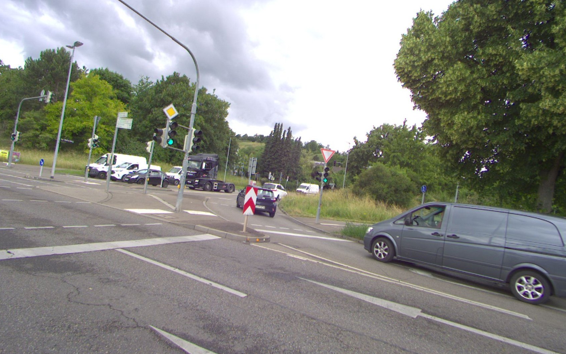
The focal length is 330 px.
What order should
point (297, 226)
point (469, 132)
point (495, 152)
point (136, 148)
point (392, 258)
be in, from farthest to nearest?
1. point (136, 148)
2. point (297, 226)
3. point (495, 152)
4. point (469, 132)
5. point (392, 258)

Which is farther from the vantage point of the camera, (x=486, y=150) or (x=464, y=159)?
(x=464, y=159)

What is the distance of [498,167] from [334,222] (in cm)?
992

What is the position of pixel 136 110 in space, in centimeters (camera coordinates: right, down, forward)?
(-2640, -1143, 5842)

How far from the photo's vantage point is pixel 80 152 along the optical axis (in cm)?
4670

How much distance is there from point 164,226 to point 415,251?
6651 millimetres

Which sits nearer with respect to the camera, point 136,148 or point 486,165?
point 486,165

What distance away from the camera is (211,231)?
8.70m

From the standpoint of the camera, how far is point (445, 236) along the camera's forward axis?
7958mm

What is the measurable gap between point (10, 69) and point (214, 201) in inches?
2323

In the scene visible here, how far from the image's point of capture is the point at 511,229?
723cm

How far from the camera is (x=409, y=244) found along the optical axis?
855cm

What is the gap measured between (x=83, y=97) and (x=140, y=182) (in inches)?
1105

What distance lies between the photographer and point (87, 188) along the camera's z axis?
1760 cm

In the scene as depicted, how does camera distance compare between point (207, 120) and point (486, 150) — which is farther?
point (207, 120)

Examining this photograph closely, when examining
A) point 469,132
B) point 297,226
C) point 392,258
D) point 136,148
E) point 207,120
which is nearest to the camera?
point 392,258

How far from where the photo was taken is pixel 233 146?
7091cm

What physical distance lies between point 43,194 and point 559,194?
1772cm

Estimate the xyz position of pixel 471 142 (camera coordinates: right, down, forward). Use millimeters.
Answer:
(5475, -973, 9817)

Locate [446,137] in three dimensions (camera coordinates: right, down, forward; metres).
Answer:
(5.64, -1.31, 11.61)

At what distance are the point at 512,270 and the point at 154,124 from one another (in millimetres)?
55980

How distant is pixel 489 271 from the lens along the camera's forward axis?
24.0 feet

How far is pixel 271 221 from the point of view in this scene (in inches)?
605
